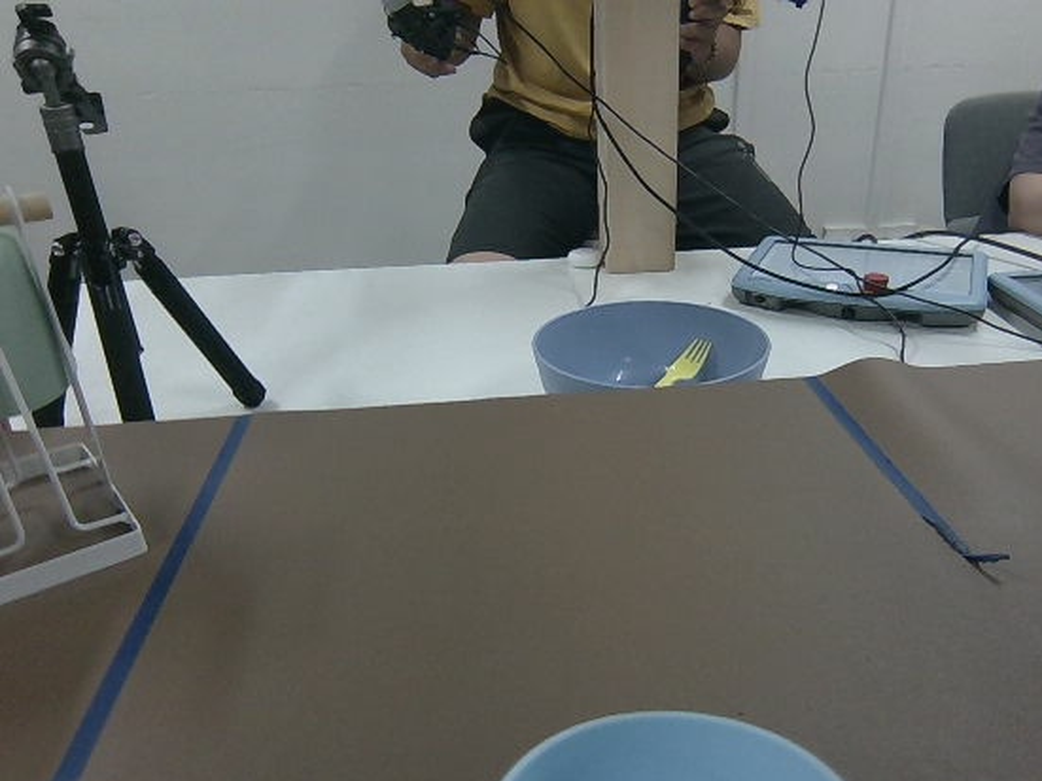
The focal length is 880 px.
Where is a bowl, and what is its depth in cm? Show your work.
Position in the image: (607, 345)
Endpoints: (534, 351), (766, 337)
Span in pixels = √((766 − 534)² + (351 − 337)²) = 232 px
True span ≈ 19.5 cm
Depth = focal length × true span / span in pixels = 880 × 19.5 / 232 = 74.0 cm
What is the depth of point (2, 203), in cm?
40.5
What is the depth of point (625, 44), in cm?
106.7
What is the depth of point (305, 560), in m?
0.453
